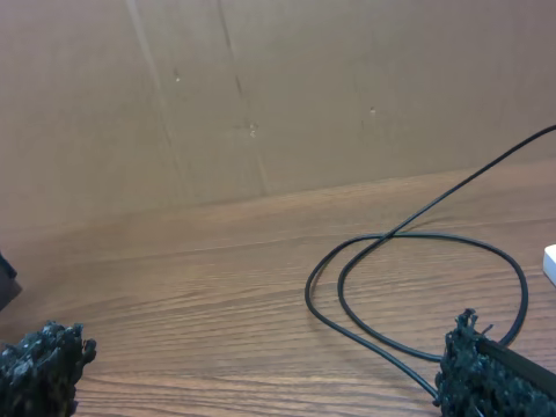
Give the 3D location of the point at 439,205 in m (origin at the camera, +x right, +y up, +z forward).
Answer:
(0.212, 0.004, 0.502)

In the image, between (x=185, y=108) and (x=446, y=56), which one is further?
(x=185, y=108)

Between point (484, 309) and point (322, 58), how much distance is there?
0.395m

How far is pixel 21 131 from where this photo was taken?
2.276 ft

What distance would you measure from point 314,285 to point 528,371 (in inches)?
13.50

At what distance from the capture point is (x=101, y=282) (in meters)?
0.519

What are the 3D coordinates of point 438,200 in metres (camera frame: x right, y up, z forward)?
(0.213, 0.010, 0.506)

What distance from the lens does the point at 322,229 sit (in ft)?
1.680

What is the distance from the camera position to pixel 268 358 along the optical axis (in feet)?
1.090

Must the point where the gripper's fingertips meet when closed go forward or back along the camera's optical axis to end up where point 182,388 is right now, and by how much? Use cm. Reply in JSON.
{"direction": "forward", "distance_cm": 22.7}

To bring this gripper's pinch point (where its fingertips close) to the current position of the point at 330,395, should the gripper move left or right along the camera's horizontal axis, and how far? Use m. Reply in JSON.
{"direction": "right", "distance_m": 0.043}

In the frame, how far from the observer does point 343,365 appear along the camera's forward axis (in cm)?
30.8

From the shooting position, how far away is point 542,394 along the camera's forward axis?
0.064 m

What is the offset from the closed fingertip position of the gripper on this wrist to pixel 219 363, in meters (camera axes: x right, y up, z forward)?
(-0.050, -0.105, 0.244)

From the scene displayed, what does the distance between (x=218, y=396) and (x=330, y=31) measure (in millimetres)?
480

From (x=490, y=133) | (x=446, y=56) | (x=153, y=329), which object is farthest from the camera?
(x=490, y=133)

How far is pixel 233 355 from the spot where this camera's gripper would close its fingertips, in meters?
0.271

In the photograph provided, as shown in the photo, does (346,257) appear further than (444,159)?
No

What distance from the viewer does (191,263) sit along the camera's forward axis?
0.509 m

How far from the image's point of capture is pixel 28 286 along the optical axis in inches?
21.82

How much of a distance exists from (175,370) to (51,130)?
555mm

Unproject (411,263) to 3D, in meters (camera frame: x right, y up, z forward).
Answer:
(0.142, -0.058, 0.405)

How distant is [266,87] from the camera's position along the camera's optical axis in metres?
0.582

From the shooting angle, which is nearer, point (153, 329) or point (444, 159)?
point (153, 329)

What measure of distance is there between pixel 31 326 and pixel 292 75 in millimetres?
491

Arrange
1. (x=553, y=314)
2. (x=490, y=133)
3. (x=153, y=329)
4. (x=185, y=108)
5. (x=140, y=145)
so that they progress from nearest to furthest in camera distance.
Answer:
(x=553, y=314) → (x=153, y=329) → (x=490, y=133) → (x=185, y=108) → (x=140, y=145)

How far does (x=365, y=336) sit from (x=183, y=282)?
0.242m
